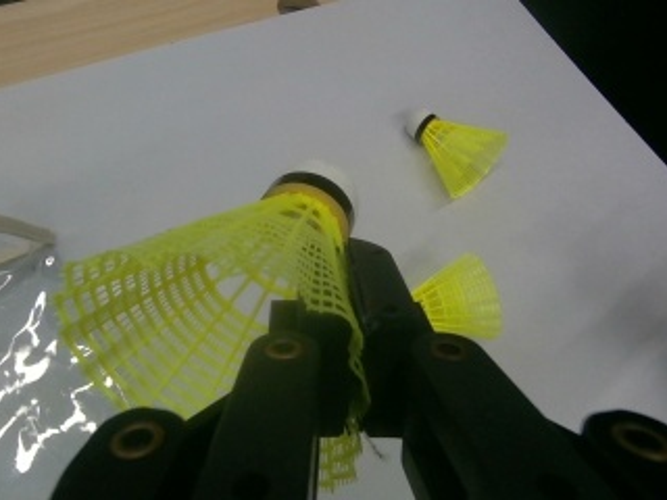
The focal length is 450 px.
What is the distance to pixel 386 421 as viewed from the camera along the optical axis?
8.0cm

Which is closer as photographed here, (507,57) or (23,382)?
(23,382)

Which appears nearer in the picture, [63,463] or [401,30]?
[63,463]

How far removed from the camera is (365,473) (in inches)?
11.72

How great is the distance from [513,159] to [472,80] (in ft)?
0.311

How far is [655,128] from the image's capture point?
1.764ft

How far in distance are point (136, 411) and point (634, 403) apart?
0.431 m

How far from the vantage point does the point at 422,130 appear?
1.303 feet

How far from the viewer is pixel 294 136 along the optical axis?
0.381m

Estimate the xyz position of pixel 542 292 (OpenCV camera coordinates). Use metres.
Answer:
(0.176, 0.036, 0.396)

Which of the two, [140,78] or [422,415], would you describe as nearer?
[422,415]

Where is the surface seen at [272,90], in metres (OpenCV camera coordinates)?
(-0.054, -0.139, 0.392)

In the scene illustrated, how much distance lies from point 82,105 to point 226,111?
0.111m

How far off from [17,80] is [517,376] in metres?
0.462

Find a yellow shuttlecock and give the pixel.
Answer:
[219, 282]

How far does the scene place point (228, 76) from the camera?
1.258ft

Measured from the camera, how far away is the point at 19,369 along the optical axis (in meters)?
0.258

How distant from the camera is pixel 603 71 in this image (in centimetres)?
55.2
